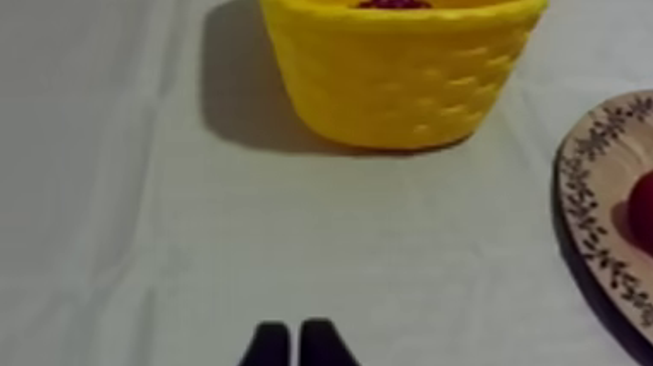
Question: In this picture, how far from the camera is the point at (x=12, y=236)?
Answer: 15.0 inches

Question: Tell me how far into the scene the point at (x=549, y=274) sits, measured from the camera.
Answer: 14.8 inches

Question: What's the z-distance of the point at (x=115, y=55) from the camera?
Answer: 21.2 inches

Question: The point at (x=416, y=330) nearer to the lens than the point at (x=467, y=231)? Yes or no?
Answer: Yes

Question: Which would the camera see as farther away: the point at (x=74, y=96) or the point at (x=200, y=310)?
Answer: The point at (x=74, y=96)

